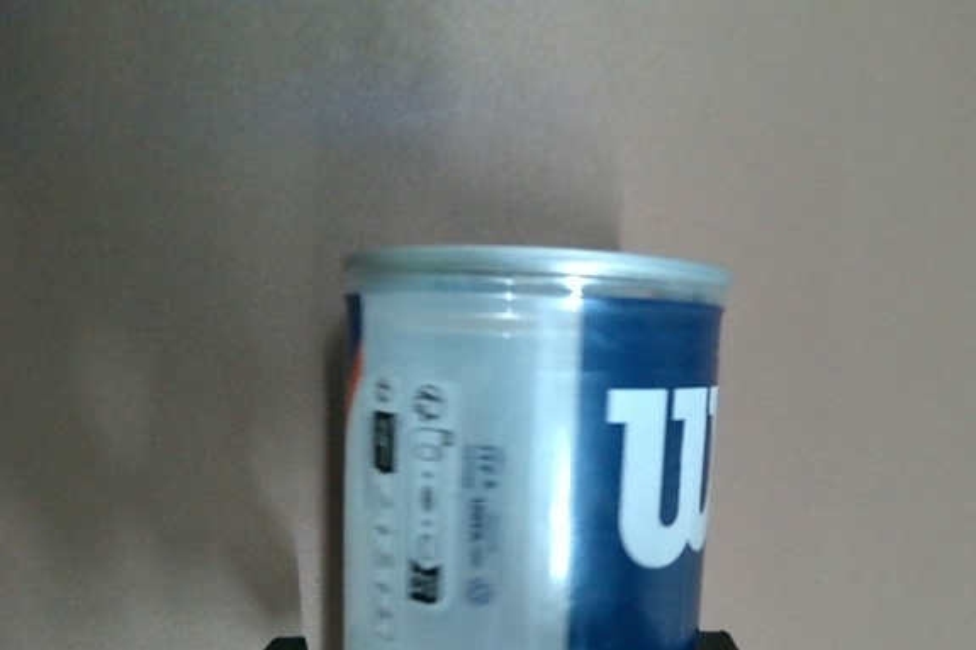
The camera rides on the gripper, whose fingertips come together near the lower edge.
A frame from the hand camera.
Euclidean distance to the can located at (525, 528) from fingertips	6.3 cm
